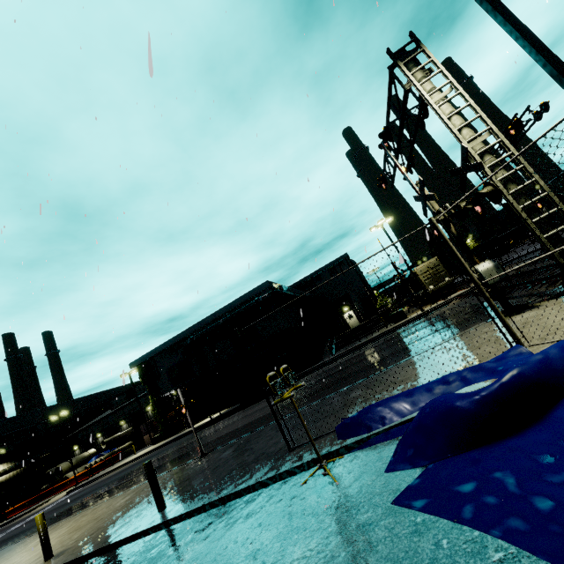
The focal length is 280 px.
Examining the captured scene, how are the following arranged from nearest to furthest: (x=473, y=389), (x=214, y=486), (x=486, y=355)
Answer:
(x=473, y=389) → (x=486, y=355) → (x=214, y=486)

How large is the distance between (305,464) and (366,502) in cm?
209

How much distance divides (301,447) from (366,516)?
3251 mm

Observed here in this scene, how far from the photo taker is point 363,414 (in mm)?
5570

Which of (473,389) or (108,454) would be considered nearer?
(473,389)

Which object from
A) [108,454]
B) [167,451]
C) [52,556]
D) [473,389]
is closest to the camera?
[473,389]

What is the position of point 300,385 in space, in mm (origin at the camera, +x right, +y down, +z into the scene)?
(350, 2007, 5465)

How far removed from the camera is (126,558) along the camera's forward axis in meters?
5.68

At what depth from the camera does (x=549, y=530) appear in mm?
2055

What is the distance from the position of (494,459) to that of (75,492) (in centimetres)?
4254

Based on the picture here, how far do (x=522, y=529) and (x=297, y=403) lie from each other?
500 inches

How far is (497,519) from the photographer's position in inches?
91.9

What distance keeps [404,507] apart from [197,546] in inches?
146

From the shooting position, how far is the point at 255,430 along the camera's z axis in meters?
11.0

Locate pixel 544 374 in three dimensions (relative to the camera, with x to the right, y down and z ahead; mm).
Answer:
(3238, 1148, 3482)

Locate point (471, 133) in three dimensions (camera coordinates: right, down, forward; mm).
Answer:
(5603, -4381, 8320)

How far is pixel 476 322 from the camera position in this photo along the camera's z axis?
11.3 metres

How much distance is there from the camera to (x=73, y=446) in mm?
51500

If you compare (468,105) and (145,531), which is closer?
(145,531)

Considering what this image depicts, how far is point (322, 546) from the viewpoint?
10.5 ft

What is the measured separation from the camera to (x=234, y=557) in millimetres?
3838

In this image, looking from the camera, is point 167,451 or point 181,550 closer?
point 181,550

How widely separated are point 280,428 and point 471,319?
10.3m
